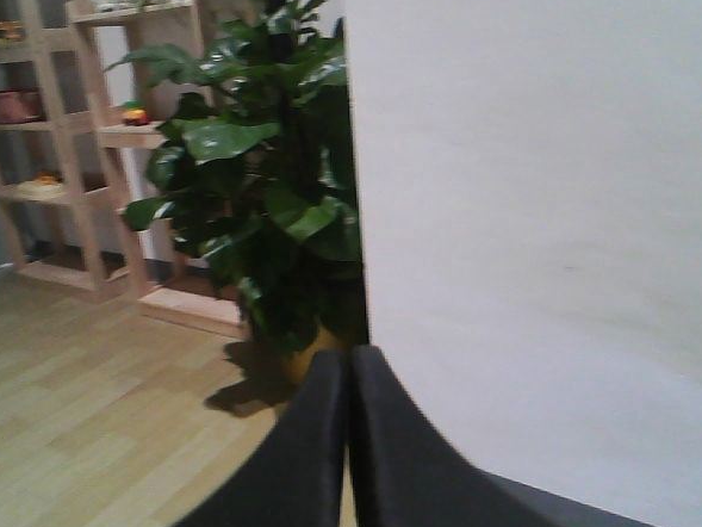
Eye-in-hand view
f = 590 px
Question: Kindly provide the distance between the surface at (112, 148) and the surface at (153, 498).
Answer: roughly 1.53m

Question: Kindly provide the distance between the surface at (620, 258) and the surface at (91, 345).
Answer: roughly 2.01m

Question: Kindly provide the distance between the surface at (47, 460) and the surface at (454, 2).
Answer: roughly 1.58m

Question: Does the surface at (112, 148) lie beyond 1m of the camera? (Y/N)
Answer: Y

